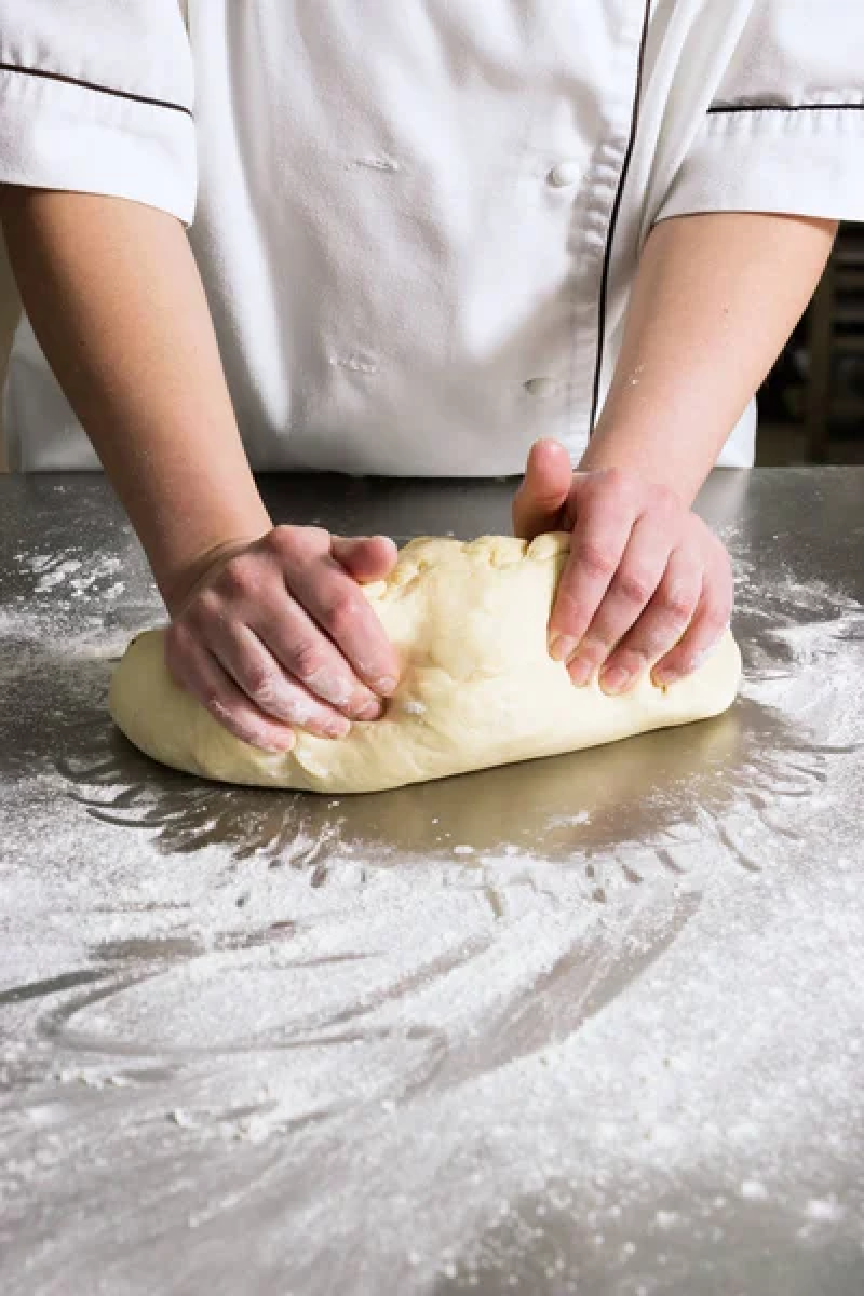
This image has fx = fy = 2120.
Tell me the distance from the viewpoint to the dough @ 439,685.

1002 millimetres

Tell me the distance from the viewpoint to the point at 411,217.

1230 millimetres

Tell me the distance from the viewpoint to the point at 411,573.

1029 millimetres

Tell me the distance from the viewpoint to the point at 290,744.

987 millimetres

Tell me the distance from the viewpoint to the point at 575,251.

1265 millimetres

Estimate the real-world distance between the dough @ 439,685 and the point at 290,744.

76 millimetres

